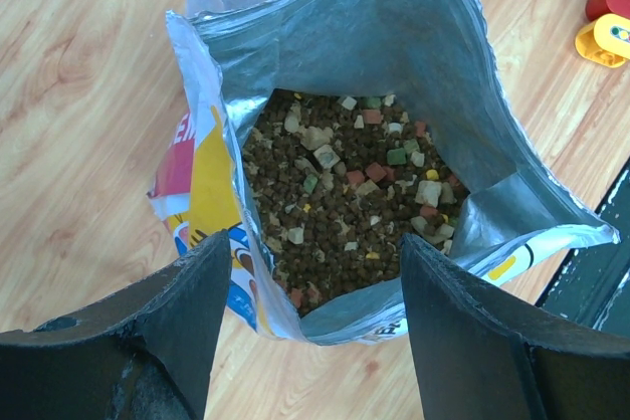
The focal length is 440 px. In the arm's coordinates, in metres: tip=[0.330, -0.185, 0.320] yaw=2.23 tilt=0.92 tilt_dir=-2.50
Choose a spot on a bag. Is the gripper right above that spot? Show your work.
Bag: pixel (389, 46)
Going straight down, the gripper lands at: (308, 219)
Offset right in the picture ≈ 0.049 m
Offset up in the picture ≈ 0.116 m
Picture right, in the arm's axes = (cos(yaw), sin(yaw)) = (cos(2.23), sin(2.23)) = (-0.612, 0.790)
Picture up, in the arm's axes = (-sin(yaw), cos(yaw)) = (-0.790, -0.612)
Move = offset right × picture right + offset up × picture up = 0.049 × (-0.612, 0.790) + 0.116 × (-0.790, -0.612) = (-0.122, -0.032) m
Goal = tip + move = (0.330, -0.185) + (-0.122, -0.032) = (0.208, -0.217) m
Distance to move = √((-0.122)² + (-0.032)²) = 0.126 m
Lined up (within 0.02 m)? 0.126 ≥ 0.02, so no
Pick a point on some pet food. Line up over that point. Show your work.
Pet food: pixel (338, 207)
Going straight down, the gripper lands at: (308, 219)
Offset right in the picture ≈ 0.024 m
Offset up in the picture ≈ 0.009 m
Picture right, in the arm's axes = (cos(yaw), sin(yaw)) = (cos(2.23), sin(2.23)) = (-0.612, 0.790)
Picture up, in the arm's axes = (-sin(yaw), cos(yaw)) = (-0.790, -0.612)
Move = offset right × picture right + offset up × picture up = 0.024 × (-0.612, 0.790) + 0.009 × (-0.790, -0.612) = (-0.022, 0.013) m
Goal = tip + move = (0.330, -0.185) + (-0.022, 0.013) = (0.308, -0.172) m
Distance to move = √((-0.022)² + 0.013²) = 0.026 m
Already lined up (within 0.02 m)? 0.026 ≥ 0.02, so no
